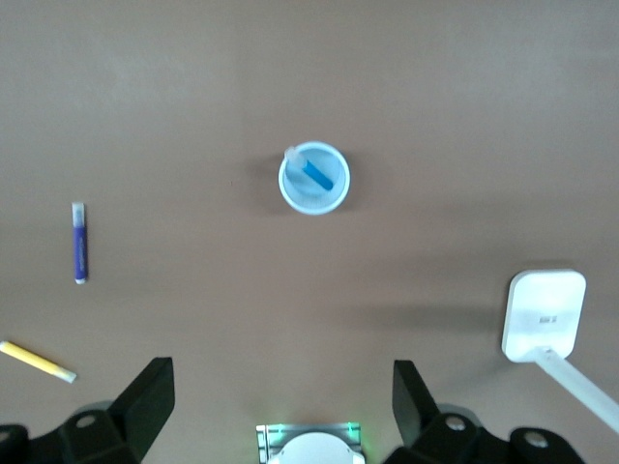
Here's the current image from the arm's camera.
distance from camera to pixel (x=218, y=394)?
26.7 inches.
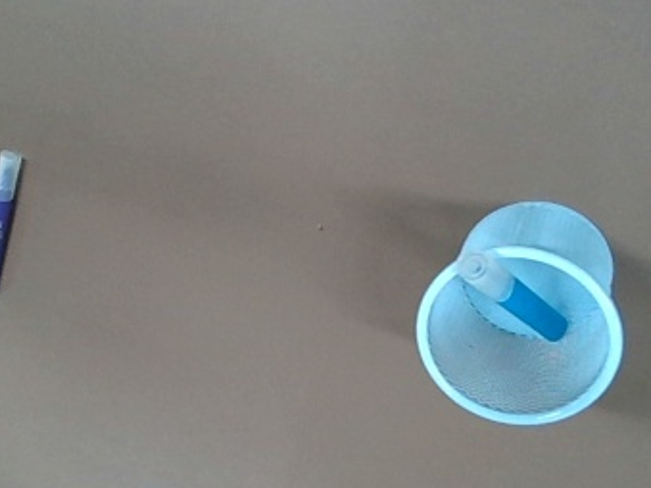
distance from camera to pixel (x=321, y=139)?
18.0 inches.
